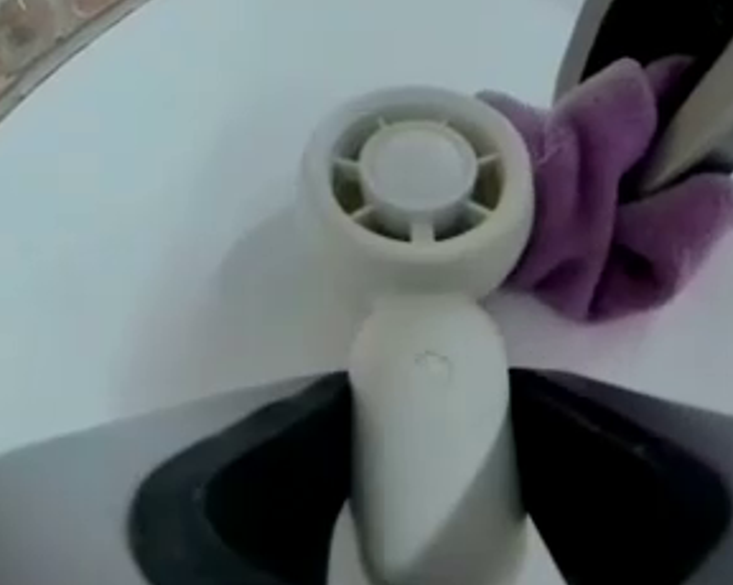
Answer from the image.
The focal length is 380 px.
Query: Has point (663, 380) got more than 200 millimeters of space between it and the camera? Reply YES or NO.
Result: NO.
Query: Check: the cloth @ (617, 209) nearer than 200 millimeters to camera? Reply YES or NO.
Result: YES.
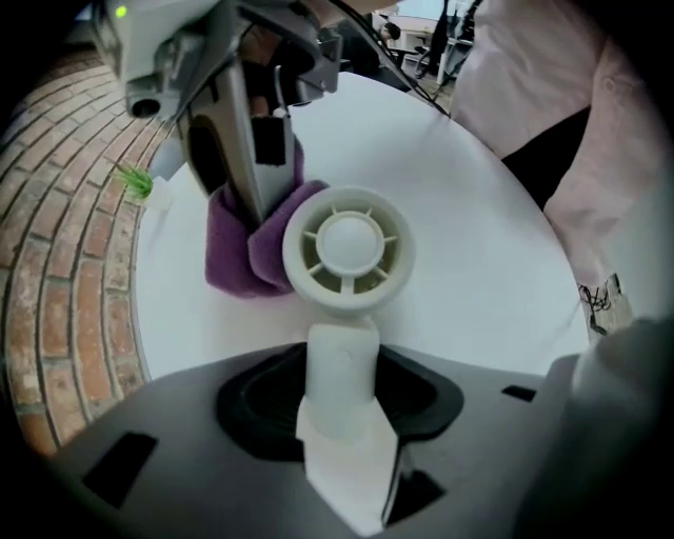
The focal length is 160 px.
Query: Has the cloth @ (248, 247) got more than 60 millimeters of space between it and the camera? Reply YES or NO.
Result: YES.
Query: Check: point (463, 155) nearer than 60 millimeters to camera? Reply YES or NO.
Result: NO.
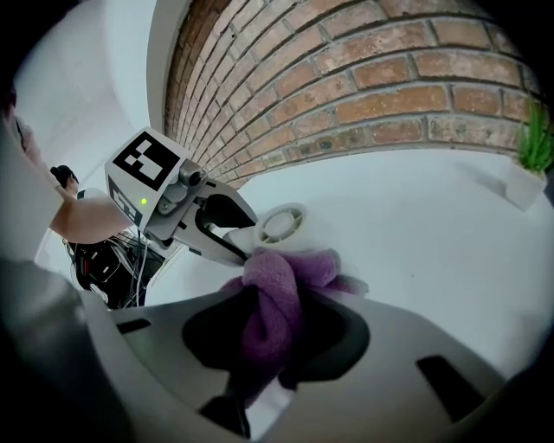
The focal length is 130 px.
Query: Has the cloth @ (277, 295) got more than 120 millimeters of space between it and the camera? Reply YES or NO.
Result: NO.
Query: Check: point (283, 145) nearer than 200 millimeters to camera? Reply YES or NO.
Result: NO.
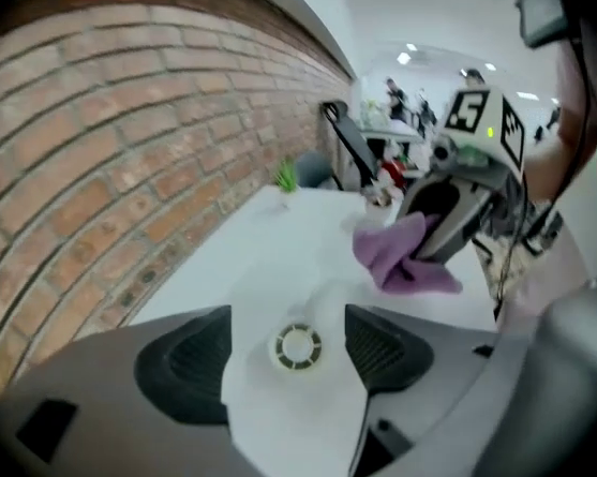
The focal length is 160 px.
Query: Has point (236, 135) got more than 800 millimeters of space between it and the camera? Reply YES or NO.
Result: NO.
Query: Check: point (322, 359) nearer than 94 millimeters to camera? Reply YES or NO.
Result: NO.
